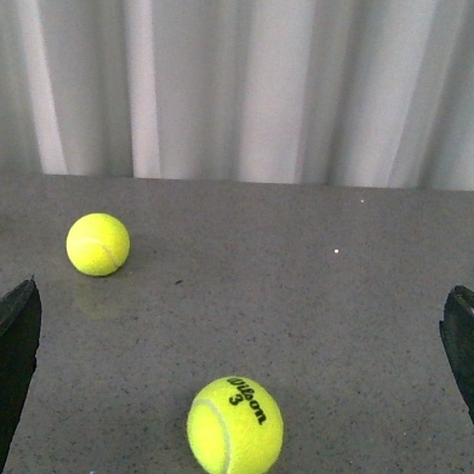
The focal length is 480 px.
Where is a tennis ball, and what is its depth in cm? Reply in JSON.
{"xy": [235, 422], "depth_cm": 31.5}
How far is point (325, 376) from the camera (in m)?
0.420
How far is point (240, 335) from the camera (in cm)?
45.9
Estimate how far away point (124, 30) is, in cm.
62.2
